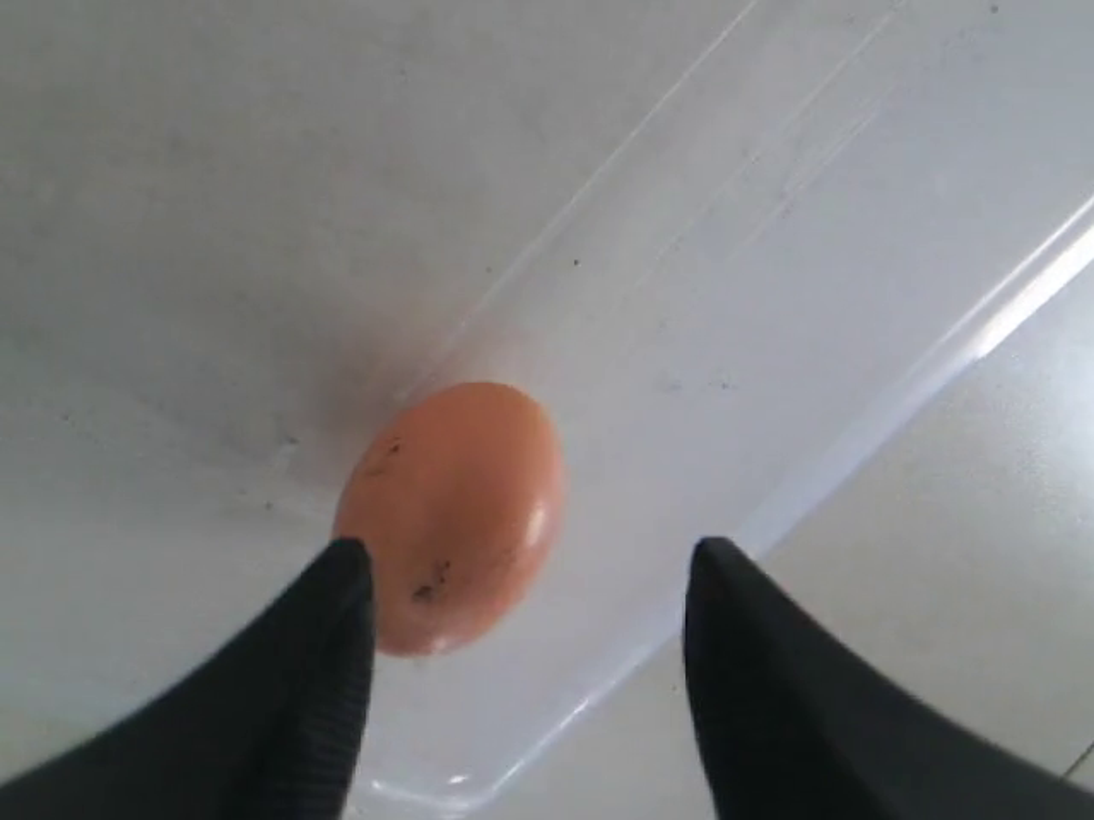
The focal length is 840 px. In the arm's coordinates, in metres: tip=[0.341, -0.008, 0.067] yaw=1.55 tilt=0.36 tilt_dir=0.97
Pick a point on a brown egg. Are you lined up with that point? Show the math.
Brown egg: at (453, 494)
Spot straight below the gripper: (459, 407)
Error right in the image ≈ -0.004 m
Error up in the image ≈ -0.010 m
Image right, in the arm's axes = (cos(yaw), sin(yaw)) = (cos(1.55), sin(1.55)) = (0.021, 1.000)
Image up, in the arm's axes = (-sin(yaw), cos(yaw)) = (-1.000, 0.021)
Move = error right * image right + error up * image up = -0.004 * (0.021, 1.000) + (-0.010) * (-1.000, 0.021) = (0.010, -0.004) m
Target = tip + move = (0.341, -0.008) + (0.010, -0.004) = (0.351, -0.012) m
Length of the move = sqrt(0.010^2 + (-0.004)^2) = 0.011 m
Lined up (within 0.02 m)? 0.011 < 0.02, so yes
